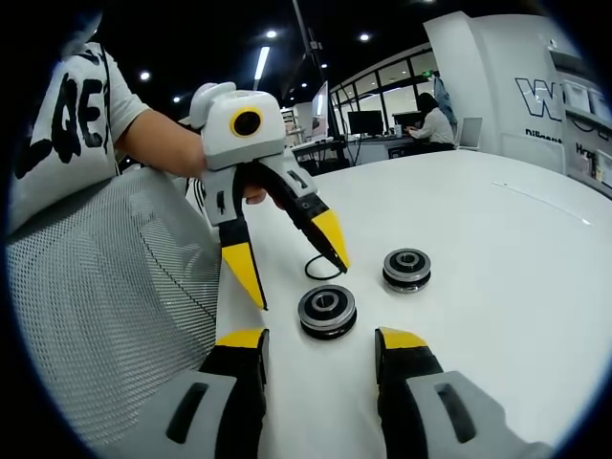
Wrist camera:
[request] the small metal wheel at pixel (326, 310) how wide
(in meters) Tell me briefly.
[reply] The small metal wheel at pixel (326, 310) measures 0.041 meters across.
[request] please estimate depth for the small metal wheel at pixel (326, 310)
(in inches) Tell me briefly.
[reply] The z-distance from the camera to the small metal wheel at pixel (326, 310) is 5.2 inches.
